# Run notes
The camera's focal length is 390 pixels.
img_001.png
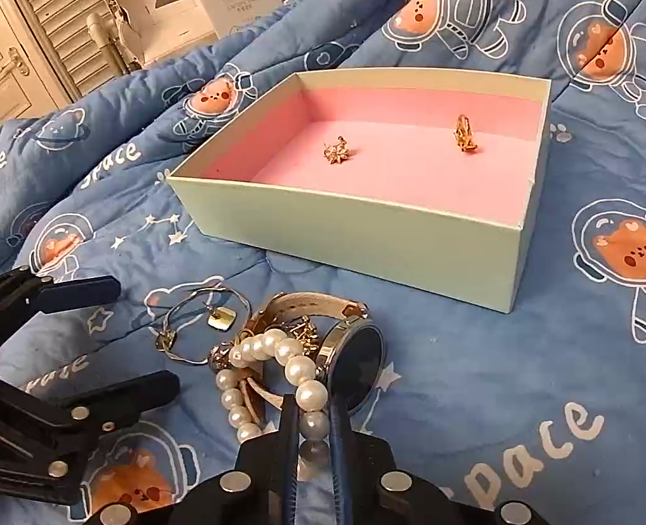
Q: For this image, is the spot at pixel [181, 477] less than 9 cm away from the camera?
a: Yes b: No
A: b
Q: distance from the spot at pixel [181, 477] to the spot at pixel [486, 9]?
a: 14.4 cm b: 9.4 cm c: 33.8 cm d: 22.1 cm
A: c
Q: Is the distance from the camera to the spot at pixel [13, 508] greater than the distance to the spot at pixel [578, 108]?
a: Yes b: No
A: b
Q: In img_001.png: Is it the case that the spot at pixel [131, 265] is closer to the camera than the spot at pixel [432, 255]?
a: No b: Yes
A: a
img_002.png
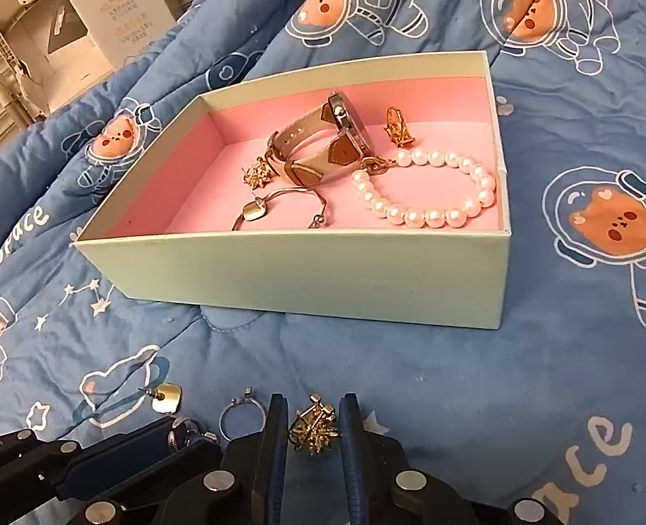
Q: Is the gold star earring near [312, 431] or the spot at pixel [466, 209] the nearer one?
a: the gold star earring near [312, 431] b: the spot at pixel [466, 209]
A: a
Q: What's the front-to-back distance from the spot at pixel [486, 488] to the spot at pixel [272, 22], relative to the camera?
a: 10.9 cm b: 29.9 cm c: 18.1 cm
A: c
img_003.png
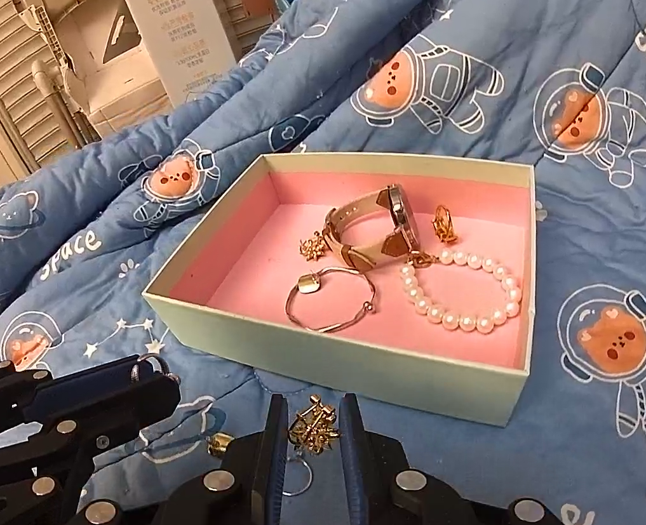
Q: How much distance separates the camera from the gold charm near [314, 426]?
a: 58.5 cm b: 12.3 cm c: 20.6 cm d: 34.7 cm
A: b
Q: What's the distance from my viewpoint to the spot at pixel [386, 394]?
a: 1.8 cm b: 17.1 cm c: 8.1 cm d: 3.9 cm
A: b
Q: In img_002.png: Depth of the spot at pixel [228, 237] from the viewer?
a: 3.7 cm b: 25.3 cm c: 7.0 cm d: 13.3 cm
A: d
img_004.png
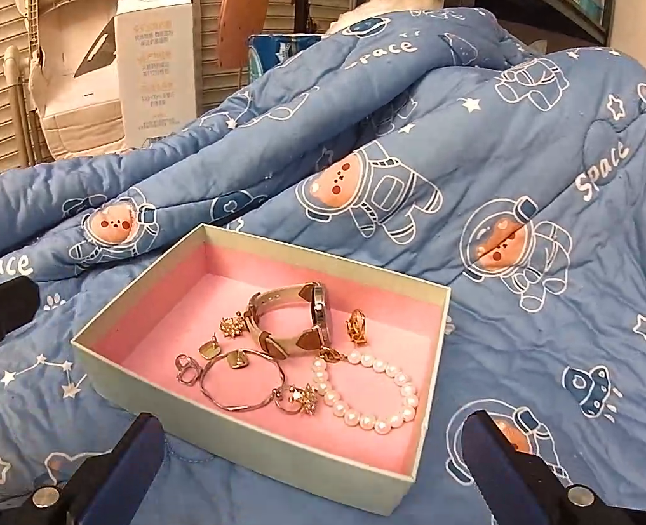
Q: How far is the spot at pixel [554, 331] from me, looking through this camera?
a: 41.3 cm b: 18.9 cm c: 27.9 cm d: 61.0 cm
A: c
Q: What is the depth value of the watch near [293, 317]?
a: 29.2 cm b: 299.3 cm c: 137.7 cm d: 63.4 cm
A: a
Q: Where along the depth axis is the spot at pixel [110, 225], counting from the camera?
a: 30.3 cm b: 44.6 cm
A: a
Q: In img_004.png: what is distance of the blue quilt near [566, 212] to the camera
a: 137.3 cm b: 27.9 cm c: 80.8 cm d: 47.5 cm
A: b
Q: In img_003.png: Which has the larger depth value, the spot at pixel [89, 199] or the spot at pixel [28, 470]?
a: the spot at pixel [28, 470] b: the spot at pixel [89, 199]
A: b
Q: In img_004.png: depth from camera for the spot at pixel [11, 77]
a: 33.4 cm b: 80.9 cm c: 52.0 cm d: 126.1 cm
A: b
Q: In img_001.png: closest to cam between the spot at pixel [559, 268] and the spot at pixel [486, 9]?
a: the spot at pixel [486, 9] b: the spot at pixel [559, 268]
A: b
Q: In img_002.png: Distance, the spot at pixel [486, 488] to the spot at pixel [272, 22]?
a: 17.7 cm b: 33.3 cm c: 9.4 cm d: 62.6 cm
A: b
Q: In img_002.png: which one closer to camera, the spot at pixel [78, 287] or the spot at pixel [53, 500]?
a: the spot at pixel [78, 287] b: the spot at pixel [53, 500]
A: b
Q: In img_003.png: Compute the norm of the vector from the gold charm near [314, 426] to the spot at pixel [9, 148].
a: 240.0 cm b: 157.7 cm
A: b
